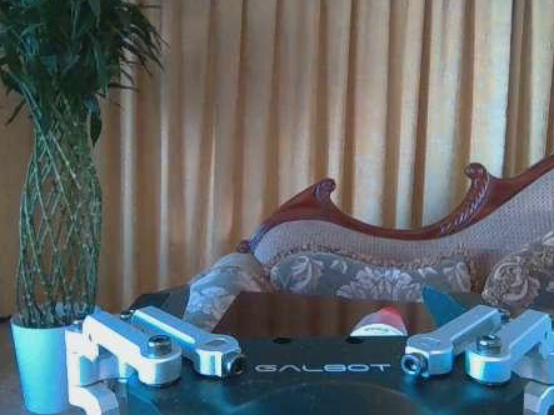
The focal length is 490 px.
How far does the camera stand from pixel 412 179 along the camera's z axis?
94.62 inches

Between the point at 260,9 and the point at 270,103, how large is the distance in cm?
46.5

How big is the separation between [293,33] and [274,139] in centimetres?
53.2

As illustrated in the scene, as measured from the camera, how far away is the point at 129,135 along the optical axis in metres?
2.539

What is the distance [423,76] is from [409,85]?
8.3 centimetres

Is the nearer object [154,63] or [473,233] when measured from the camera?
[473,233]

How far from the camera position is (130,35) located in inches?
80.34

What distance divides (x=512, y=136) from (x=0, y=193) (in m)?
2.631

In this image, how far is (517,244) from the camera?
1.752m

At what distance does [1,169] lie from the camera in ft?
8.581

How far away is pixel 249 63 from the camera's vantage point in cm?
243.3

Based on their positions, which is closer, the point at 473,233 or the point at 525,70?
the point at 473,233

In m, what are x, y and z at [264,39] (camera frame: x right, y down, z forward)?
(-0.062, -0.837, 2.409)

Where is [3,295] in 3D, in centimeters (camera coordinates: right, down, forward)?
(-149.1, 47.8, 271.7)

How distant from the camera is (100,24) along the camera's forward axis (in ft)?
5.703

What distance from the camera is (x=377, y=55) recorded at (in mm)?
2340

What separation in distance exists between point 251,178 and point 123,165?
680mm

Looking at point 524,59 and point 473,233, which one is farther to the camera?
point 524,59

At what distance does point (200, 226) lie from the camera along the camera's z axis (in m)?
2.593

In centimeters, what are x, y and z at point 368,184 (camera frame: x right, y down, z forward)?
(45.0, -11.6, 242.4)

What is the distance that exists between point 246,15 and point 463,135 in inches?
47.71
